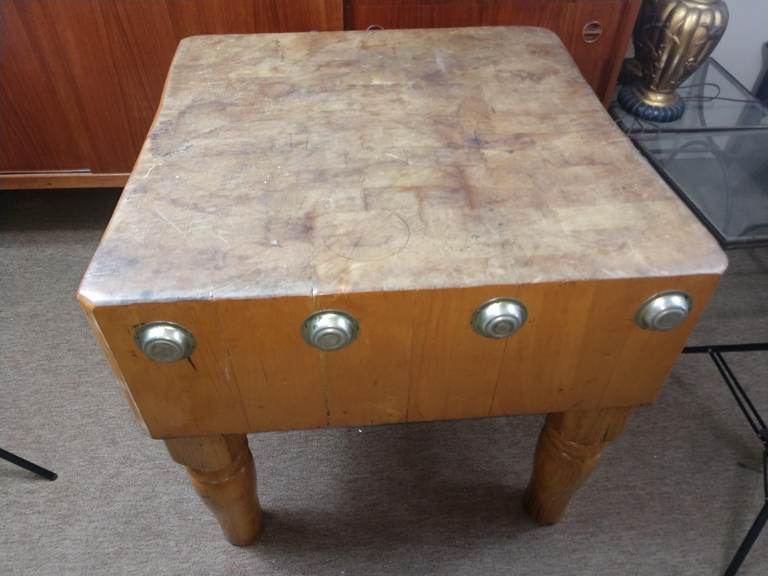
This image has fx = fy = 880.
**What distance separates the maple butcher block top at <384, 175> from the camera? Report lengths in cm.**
100

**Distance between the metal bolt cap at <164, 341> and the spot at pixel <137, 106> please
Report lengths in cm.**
89

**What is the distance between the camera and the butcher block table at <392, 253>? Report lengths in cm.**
90

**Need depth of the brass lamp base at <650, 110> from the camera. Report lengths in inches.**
61

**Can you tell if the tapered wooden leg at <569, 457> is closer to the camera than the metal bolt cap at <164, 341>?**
No

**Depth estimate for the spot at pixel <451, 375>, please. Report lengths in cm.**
97

